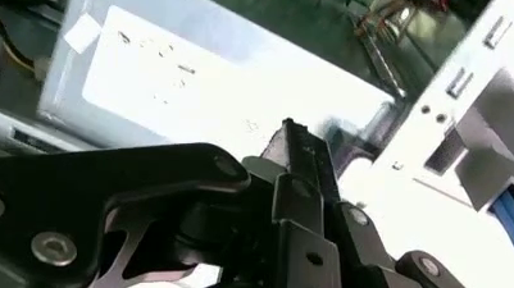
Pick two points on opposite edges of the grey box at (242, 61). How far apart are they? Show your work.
Physical span ≈ 13.3 cm
Edge pixels: (67, 11), (384, 103)
Span in pixels = √((384 - 67)² + (103 - 11)²) = 330 px
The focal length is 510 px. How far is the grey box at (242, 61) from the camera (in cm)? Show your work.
Distance from the camera = focal length × physical span / span in pixels = 510 × 13.3 / 330 = 20.6 cm
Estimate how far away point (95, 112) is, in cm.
21.9
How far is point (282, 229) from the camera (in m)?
0.10
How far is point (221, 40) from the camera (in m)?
0.20
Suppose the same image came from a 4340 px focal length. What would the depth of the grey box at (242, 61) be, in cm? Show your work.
Distance from the camera = focal length × physical span / span in pixels = 4340 × 13.3 / 330 = 174.9 cm
